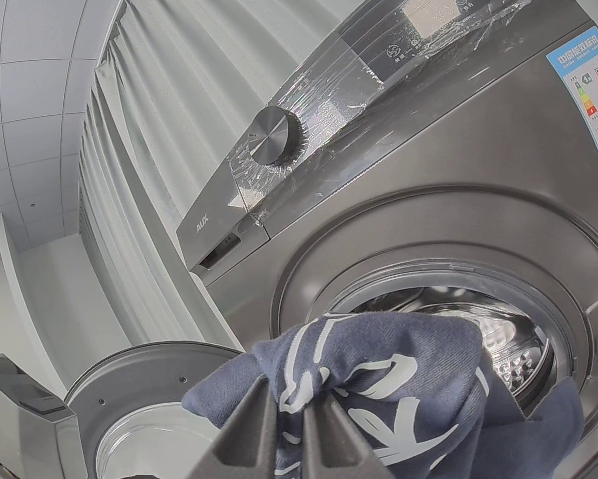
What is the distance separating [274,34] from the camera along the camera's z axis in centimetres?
72.1

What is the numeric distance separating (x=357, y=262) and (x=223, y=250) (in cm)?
19.5

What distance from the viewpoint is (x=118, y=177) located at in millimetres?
1293

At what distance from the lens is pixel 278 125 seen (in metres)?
0.212

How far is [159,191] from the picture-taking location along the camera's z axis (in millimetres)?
1200

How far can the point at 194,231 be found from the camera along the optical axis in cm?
36.5

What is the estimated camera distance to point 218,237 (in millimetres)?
321

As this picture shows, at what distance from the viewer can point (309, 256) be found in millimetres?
269

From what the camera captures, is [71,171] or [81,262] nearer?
[71,171]

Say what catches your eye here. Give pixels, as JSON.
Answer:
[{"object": "drum", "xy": [504, 338]}]

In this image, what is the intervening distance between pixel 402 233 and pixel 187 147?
1126 mm

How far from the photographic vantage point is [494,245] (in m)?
0.166

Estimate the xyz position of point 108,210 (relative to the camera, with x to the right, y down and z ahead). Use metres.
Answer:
(-1.476, -0.236, 1.538)

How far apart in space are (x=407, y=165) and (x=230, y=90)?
0.917m

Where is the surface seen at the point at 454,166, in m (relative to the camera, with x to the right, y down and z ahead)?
(0.118, -0.056, 0.161)

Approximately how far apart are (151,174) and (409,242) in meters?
1.426

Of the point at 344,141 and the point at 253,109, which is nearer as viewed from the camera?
the point at 344,141

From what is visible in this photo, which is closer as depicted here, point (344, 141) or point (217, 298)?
point (344, 141)
